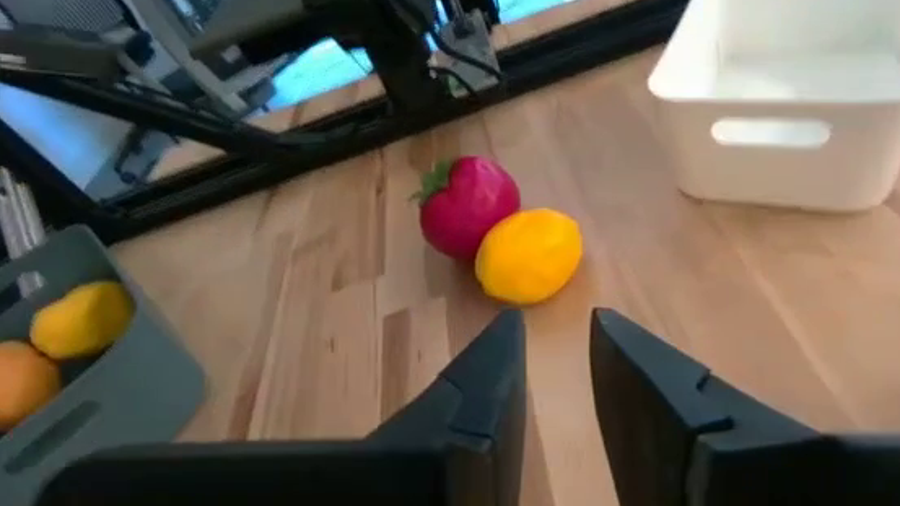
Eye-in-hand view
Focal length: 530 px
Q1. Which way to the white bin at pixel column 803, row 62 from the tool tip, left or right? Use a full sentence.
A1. With respect to the fingers, the white bin at pixel column 803, row 62 is located on the right.

